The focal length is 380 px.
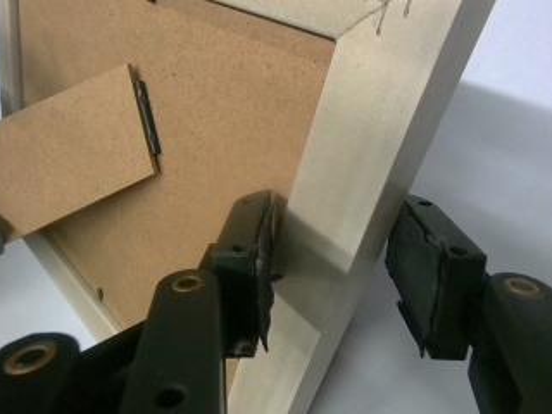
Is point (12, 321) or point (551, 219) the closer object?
point (551, 219)

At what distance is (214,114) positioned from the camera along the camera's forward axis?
0.127 metres

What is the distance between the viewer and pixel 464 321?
7.0 centimetres

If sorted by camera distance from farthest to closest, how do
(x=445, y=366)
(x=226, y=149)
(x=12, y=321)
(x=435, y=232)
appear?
(x=12, y=321) > (x=445, y=366) > (x=226, y=149) > (x=435, y=232)

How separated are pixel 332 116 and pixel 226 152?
51mm

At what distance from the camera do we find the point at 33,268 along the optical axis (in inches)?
10.67

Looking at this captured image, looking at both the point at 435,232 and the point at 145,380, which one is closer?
the point at 145,380

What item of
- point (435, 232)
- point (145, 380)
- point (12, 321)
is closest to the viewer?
point (145, 380)

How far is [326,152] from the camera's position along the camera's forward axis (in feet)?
0.283

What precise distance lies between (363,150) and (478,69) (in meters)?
0.148

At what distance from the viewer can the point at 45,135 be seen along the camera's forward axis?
0.177m

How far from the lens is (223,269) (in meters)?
0.073

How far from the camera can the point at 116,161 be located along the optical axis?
17.0 centimetres

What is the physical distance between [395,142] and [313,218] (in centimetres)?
2.7

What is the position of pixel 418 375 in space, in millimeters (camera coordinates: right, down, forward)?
(59, 69, 151)

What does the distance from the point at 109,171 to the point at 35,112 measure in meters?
0.045

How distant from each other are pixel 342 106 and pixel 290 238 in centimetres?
3.5

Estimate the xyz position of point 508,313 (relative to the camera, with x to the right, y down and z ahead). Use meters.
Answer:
(0.037, 0.017, 0.058)

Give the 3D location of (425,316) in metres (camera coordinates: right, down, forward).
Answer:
(0.031, 0.022, 0.075)

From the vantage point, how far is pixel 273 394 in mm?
110

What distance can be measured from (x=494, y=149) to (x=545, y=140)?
0.021m

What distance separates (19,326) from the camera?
0.839 ft
